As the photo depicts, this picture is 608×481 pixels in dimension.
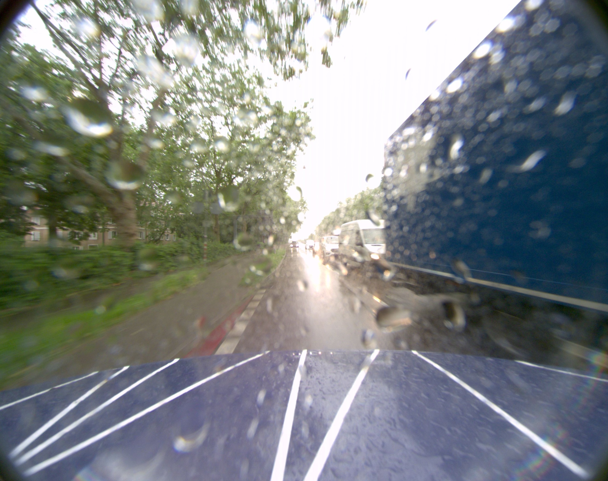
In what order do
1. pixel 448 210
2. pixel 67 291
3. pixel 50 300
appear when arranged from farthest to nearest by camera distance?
pixel 67 291, pixel 50 300, pixel 448 210

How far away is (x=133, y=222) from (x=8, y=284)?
446cm

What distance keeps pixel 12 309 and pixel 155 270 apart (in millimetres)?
4986

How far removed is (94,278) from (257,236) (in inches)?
1071

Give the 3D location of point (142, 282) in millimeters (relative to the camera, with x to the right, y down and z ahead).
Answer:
(-6330, 1523, 8280)

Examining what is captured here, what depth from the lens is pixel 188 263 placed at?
487 inches

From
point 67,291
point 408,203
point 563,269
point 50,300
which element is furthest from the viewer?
point 67,291

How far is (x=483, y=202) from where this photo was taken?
8.30 feet

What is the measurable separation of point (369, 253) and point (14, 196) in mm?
23598

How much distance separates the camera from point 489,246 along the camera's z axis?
8.09 ft

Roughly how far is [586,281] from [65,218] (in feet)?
98.6

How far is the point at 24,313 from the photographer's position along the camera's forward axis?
4965 mm

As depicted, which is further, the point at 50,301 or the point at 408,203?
the point at 50,301

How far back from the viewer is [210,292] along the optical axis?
278 inches

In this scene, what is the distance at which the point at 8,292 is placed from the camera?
4.77m

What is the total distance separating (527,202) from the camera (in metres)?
2.06

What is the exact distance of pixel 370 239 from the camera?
10231 millimetres

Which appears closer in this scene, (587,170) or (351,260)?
(587,170)

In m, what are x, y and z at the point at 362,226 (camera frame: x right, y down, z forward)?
(2.67, -0.77, 9.90)

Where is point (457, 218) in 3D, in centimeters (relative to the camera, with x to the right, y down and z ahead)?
(209, -34, 293)

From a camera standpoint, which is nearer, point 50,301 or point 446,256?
point 446,256

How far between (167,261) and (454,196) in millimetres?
11573

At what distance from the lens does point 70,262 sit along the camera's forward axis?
6054mm
